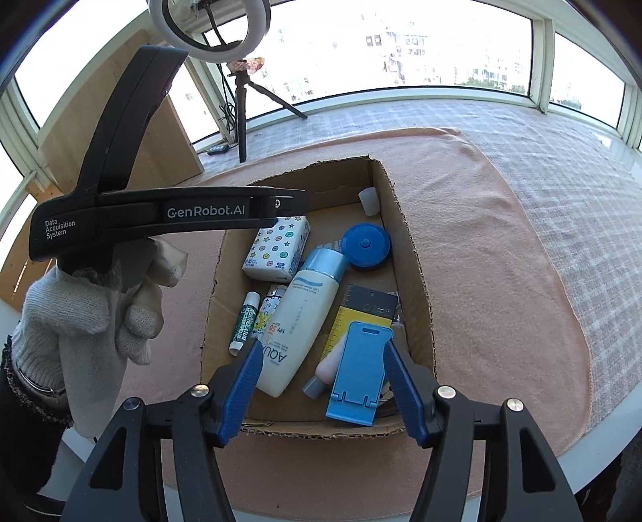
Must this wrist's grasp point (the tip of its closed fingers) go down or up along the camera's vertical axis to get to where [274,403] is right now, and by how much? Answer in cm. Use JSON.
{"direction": "down", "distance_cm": 7.7}

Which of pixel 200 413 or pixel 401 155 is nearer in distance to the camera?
pixel 200 413

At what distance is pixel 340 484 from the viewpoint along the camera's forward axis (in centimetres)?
15.4

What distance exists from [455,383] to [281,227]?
231 millimetres

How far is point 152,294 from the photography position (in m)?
0.119

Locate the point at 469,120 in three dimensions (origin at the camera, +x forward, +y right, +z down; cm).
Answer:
(37.4, 31.0, -33.2)

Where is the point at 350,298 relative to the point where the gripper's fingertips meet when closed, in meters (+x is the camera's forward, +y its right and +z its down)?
(0.098, 0.025, -0.018)

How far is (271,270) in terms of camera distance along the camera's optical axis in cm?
23.8

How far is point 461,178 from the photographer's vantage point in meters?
0.287

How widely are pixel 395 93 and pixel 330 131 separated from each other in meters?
0.227

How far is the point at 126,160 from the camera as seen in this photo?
0.247 feet

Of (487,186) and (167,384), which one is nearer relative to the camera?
(167,384)

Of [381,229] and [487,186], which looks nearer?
[381,229]

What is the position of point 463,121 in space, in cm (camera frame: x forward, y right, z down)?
(37.4, 29.3, -32.4)

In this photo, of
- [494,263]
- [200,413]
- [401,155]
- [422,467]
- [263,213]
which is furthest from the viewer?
[401,155]

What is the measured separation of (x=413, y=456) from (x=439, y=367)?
81mm

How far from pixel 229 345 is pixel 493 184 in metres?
0.379

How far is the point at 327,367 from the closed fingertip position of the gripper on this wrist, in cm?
6.5

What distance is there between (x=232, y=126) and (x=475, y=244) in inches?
21.98

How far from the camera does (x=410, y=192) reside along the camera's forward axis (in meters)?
0.293

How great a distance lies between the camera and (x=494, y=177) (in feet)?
0.894

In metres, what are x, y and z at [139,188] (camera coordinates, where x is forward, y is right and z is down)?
(0.482, -0.478, -0.235)

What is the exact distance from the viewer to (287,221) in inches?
10.39

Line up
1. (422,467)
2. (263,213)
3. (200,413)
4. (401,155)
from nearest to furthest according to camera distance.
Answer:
1. (200,413)
2. (263,213)
3. (422,467)
4. (401,155)

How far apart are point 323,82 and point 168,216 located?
59.0cm

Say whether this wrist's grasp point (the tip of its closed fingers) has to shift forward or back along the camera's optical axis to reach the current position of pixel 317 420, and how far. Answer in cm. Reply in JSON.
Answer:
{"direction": "forward", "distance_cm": 5.6}

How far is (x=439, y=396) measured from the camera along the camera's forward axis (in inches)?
2.75
